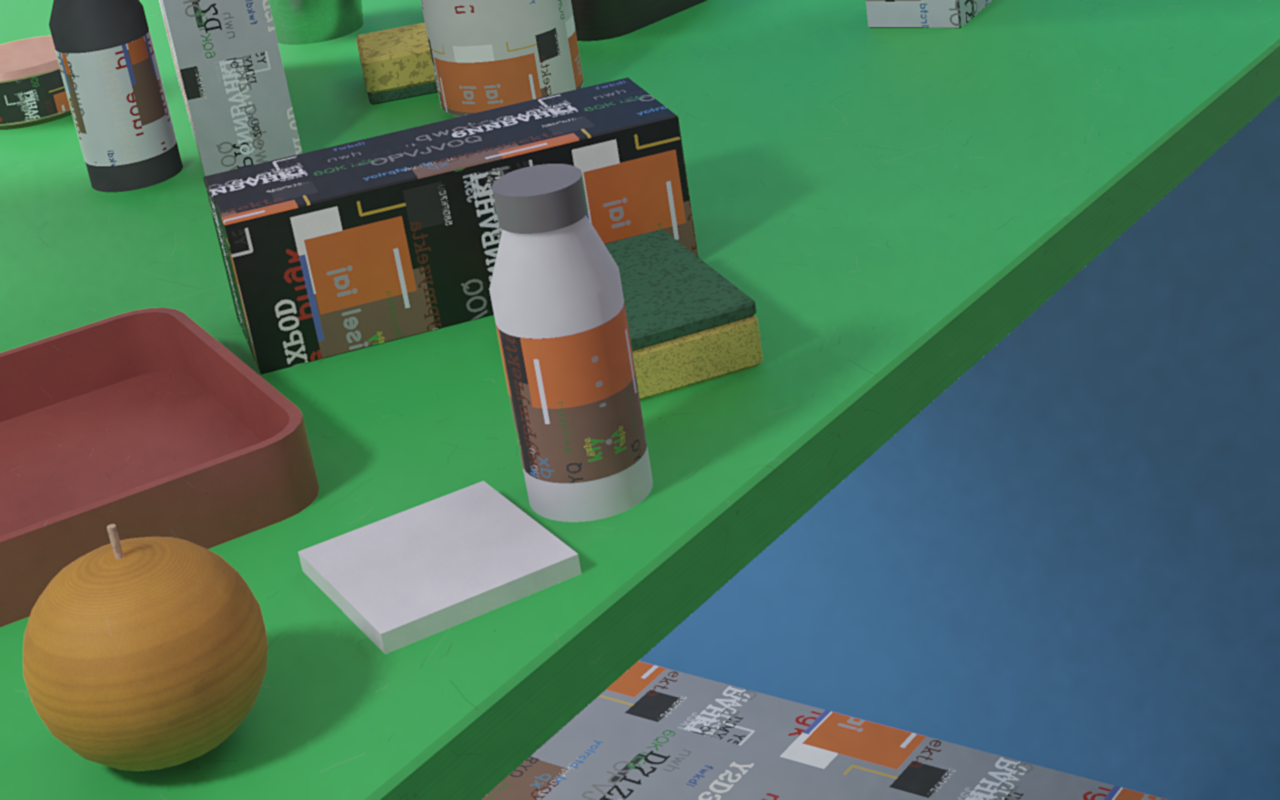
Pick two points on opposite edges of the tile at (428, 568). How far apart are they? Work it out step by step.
Physical span ≈ 7.3 cm
Opposite edges: (336, 604), (541, 526)
Span in the image = √((541 - 336)² + (604 - 526)²) = 219 px
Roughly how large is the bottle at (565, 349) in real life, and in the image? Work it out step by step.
Physical span ≈ 12.2 cm
Opposite edges: (534, 166), (595, 519)
Span in the image = √((595 - 534)² + (519 - 166)²) = 358 px
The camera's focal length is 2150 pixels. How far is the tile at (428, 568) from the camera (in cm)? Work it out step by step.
Distance = focal length × physical span / span in the image = 2150 × 7.3 / 219 = 71.7 cm
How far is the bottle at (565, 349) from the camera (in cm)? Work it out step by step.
Distance = focal length × physical span / span in the image = 2150 × 12.2 / 358 = 73.3 cm
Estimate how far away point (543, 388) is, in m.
0.72
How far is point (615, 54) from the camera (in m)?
1.25
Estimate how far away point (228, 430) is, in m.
0.84
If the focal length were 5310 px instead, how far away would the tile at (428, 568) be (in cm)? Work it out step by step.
Distance = focal length × physical span / span in the image = 5310 × 7.3 / 219 = 177.0 cm
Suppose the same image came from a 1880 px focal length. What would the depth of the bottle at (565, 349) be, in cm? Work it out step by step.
Distance = focal length × physical span / span in the image = 1880 × 12.2 / 358 = 64.1 cm
